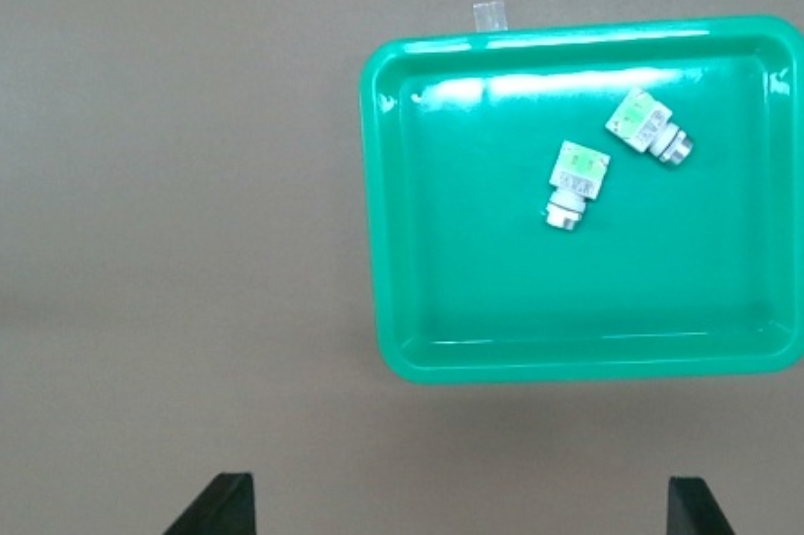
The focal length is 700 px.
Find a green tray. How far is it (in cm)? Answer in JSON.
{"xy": [683, 291], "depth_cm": 55.9}
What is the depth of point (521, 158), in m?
0.551
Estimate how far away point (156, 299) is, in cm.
58.9
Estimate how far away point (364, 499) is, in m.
0.603
